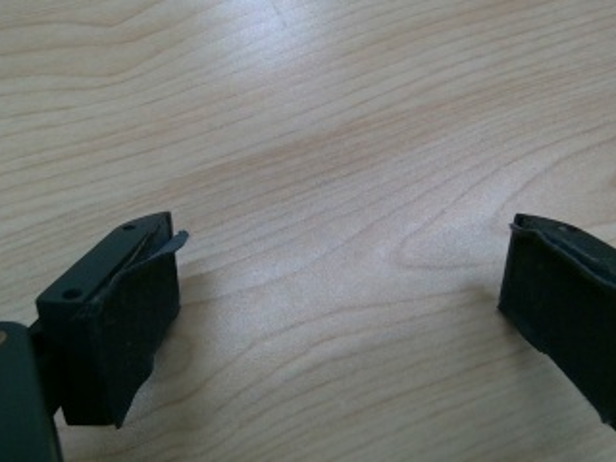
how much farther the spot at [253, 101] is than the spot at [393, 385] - 1.5 in
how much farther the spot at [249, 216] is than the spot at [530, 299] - 1.2 in
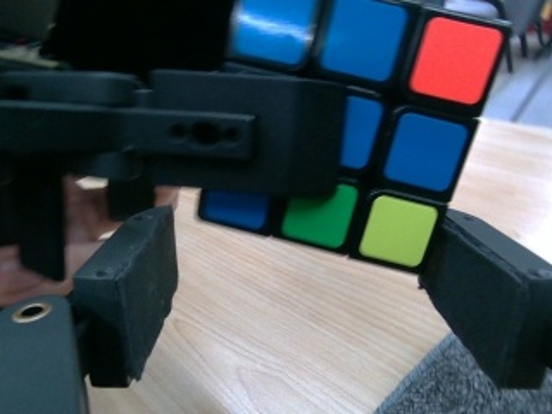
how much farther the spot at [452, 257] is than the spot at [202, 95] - 1.4 in
